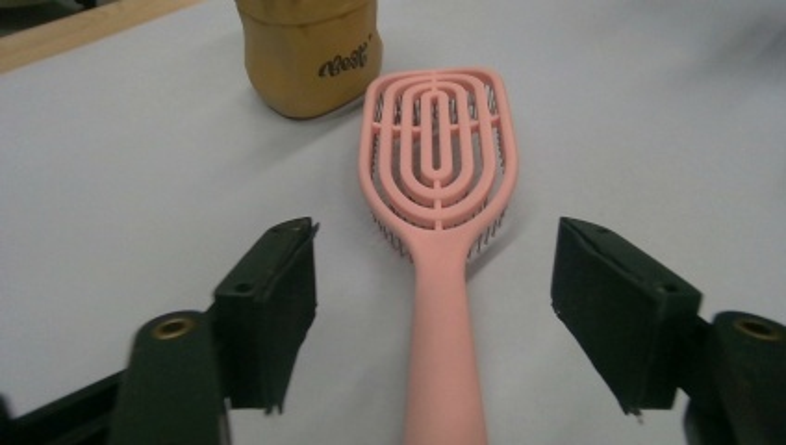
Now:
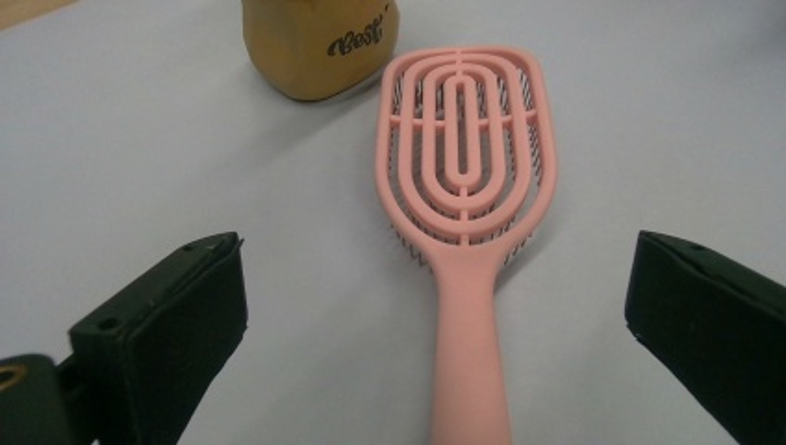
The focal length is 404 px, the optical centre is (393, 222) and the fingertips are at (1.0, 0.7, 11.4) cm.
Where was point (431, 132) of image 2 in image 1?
[408, 136]
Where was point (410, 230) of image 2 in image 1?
[390, 218]
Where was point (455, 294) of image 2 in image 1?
[430, 271]
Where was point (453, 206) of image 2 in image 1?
[427, 197]
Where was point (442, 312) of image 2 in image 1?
[418, 287]
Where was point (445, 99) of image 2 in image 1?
[421, 109]
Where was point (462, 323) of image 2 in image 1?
[436, 295]
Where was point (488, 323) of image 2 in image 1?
[459, 295]
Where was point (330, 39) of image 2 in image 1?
[321, 62]
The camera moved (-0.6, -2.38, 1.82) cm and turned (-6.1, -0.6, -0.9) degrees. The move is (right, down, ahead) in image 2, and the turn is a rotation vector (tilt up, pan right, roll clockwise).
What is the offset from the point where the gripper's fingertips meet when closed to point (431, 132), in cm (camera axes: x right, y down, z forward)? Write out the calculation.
Match in image 1: (408, 136)
Lens distortion: small
Corrected for the turn = (408, 136) rotated by (6.1, 0.6, 0.9) degrees = (414, 90)
Parallax in y = 90 - 132 = -42 px
Pixels from centre = 90 - 222 = -132 px
Depth = (focal length * move down - pixels from centre * move ahead) / parallax = (404 * (-2.38) - (-132) * 1.82) / (-42) = (-961.52 - (-240.24)) / (-42) = -721.28 / (-42) = 17.2 cm
Right of the camera = (x - centre x) * depth / focal length = (431 - 393) * 17.2 / 404 = 1.6 cm
Down from the camera = (y - centre y) * depth / focal length = (132 - 222) * 17.2 / 404 = -3.8 cm
From the fingertips = (right, down, depth) - fingertips = (1.6, -3.8, 17.2) - (1.0, 0.7, 11.4) = (0.6, -4.5, 5.8) cm
Would closing now pinch that exact spot? no
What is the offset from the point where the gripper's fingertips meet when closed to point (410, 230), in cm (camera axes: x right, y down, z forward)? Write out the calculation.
Match in image 1: (390, 218)
Lens distortion: small
Corrected for the turn = (390, 218) rotated by (6.1, 0.6, 0.9) degrees = (395, 175)
Parallax in y = 175 - 230 = -55 px
Pixels from centre = 175 - 222 = -47 px
Depth = (focal length * move down - pixels from centre * move ahead) / parallax = (404 * (-2.38) - (-47) * 1.82) / (-55) = (-961.52 - (-85.54)) / (-55) = -875.98 / (-55) = 15.9 cm
Right of the camera = (x - centre x) * depth / focal length = (410 - 393) * 15.9 / 404 = 0.7 cm
Down from the camera = (y - centre y) * depth / focal length = (230 - 222) * 15.9 / 404 = 0.3 cm
From the fingertips = (right, down, depth) - fingertips = (0.7, 0.3, 15.9) - (1.0, 0.7, 11.4) = (-0.3, -0.4, 4.5) cm
Would closing now pinch that exact spot? no
